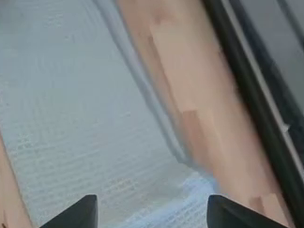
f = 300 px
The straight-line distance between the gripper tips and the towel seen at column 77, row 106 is 23.9 cm.
